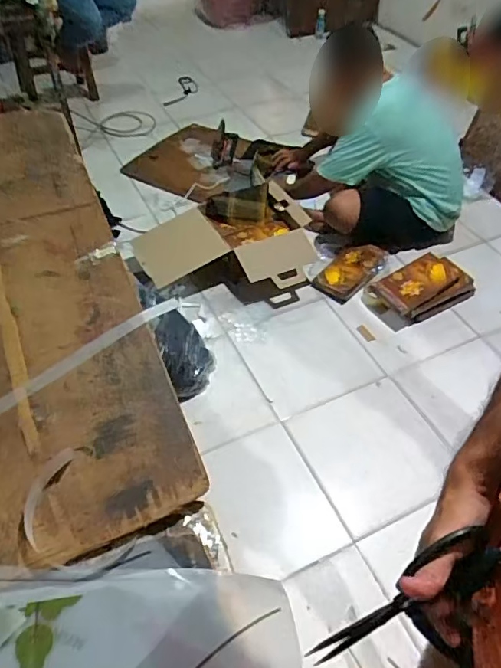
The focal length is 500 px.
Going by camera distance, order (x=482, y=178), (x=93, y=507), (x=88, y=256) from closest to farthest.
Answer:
(x=93, y=507) < (x=88, y=256) < (x=482, y=178)

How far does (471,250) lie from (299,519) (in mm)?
1323

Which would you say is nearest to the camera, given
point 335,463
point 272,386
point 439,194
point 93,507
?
point 93,507

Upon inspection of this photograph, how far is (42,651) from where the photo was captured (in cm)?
48.0

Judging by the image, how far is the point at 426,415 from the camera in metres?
1.535

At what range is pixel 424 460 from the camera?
4.683 ft

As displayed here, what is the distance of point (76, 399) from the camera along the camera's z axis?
0.621 meters

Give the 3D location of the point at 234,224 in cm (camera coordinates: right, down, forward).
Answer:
(-6.6, -44.0, 200.4)

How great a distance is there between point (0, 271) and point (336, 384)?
1121 millimetres

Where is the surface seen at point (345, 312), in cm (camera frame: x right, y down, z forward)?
(34.4, -7.6, 180.2)

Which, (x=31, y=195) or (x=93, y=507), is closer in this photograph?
(x=93, y=507)

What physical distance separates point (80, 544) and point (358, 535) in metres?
0.936

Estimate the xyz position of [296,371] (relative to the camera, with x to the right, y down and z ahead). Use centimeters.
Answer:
(15.0, 12.5, 164.9)

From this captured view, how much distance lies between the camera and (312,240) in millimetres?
1975

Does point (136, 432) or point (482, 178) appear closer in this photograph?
point (136, 432)

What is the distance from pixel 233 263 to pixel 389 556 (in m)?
1.049

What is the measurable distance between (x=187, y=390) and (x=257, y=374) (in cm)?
23.8

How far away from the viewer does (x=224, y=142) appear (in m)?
2.491

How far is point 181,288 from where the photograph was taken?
6.074 ft

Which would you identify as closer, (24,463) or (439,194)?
(24,463)

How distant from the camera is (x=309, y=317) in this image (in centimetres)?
178.7

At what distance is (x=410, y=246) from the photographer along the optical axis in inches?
81.52

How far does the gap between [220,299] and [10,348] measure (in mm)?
1240
